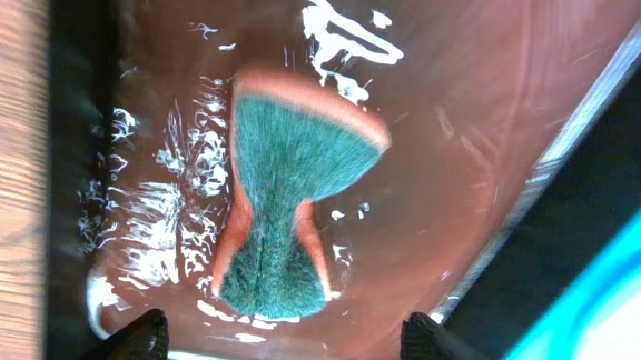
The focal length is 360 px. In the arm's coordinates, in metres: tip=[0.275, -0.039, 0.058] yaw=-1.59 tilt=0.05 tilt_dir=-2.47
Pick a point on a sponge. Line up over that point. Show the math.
Sponge: at (308, 142)
Spot straight below the gripper: (280, 244)
Offset right in the picture ~ 0.008 m
Offset up in the picture ~ 0.040 m
Picture right, in the arm's axes = (cos(yaw), sin(yaw)) = (cos(-1.59), sin(-1.59)) = (-0.019, -1.000)
Picture up, in the arm's axes = (-sin(yaw), cos(yaw)) = (1.000, -0.019)
Move = offset right * picture right + offset up * picture up = 0.008 * (-0.019, -1.000) + 0.040 * (1.000, -0.019) = (0.040, -0.009) m
Goal = tip + move = (0.275, -0.039) + (0.040, -0.009) = (0.315, -0.048) m
Distance to move = sqrt(0.040**2 + (-0.009)**2) = 0.041 m
Already lined up (within 0.02 m)? 0.041 >= 0.02, so no
